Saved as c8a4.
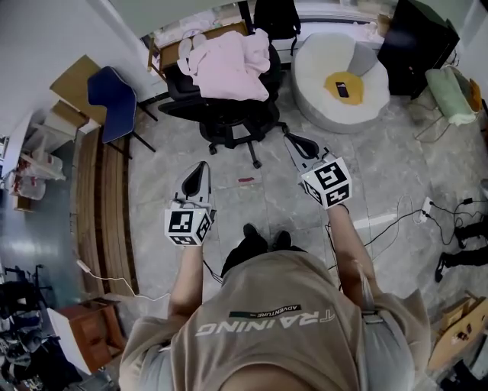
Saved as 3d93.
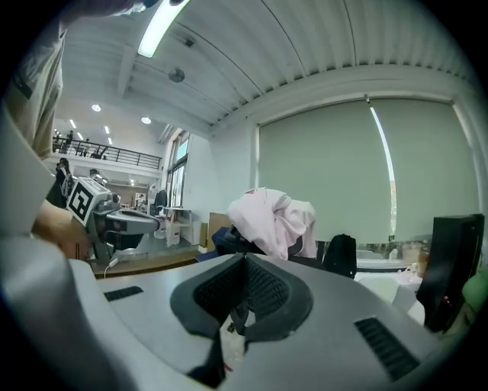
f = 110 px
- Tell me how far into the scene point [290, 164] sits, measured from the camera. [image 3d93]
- The camera is 153 cm from point [290, 164].
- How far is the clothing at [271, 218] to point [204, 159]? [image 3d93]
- Just about 275 cm.
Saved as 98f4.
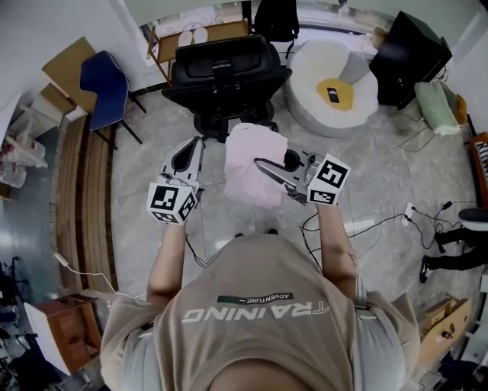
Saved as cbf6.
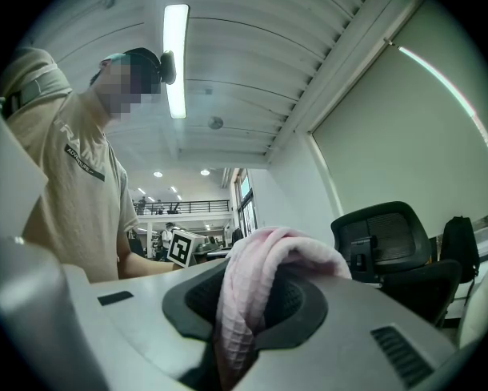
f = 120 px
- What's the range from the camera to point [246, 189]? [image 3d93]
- Depth: 172 cm.
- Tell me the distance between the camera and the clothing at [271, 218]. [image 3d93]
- It's 28 cm away.
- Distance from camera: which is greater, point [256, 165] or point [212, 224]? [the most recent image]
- Point [212, 224] is the farther one.
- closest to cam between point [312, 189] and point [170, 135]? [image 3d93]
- It looks like point [312, 189] is nearer.
